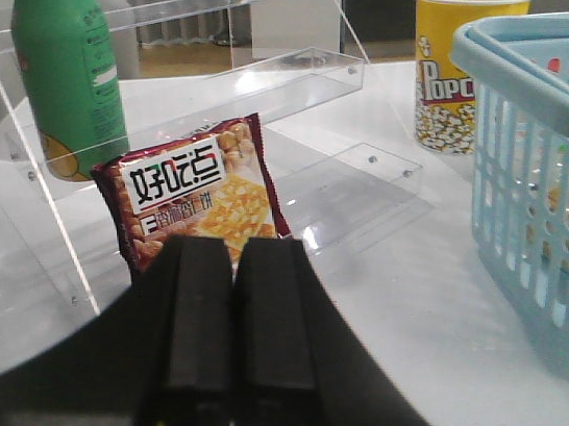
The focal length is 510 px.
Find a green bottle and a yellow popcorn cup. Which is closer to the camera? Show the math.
Green bottle: at (67, 56), depth ≈ 34.6 cm
Yellow popcorn cup: at (439, 43), depth ≈ 55.4 cm
Compare the depths: 34.6 < 55.4
Answer: green bottle
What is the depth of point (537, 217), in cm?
32.8
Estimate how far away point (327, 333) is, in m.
0.083
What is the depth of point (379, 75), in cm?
87.9
